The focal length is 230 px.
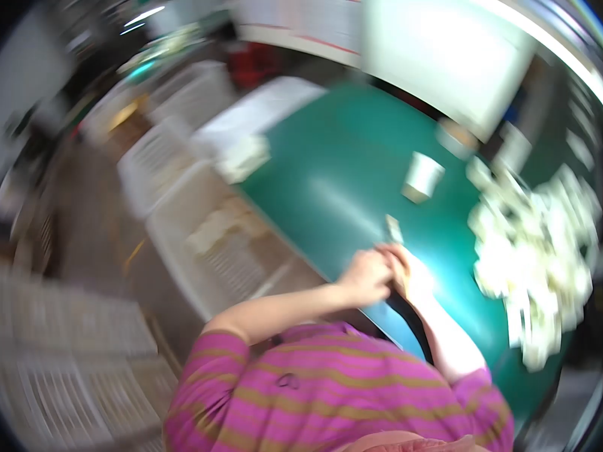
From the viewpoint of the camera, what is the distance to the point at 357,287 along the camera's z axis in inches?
15.30

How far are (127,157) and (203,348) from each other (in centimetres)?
111.5

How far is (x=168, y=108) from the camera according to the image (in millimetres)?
1203

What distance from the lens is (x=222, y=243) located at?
0.93 meters

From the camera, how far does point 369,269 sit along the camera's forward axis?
0.41 m

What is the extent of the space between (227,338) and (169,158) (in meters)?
1.11

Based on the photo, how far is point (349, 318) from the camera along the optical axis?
1.798ft

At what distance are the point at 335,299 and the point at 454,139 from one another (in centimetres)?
54.6

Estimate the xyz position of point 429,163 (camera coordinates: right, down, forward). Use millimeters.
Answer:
(290, -144, 456)

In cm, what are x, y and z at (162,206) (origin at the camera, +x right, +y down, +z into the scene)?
(-51.5, -7.7, 74.7)

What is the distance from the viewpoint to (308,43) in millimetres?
702

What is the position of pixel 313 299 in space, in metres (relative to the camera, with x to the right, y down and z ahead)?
(0.020, 0.120, 0.368)

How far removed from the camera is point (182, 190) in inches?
30.84

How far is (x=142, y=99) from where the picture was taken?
109.5 centimetres

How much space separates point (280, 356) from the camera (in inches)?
10.39
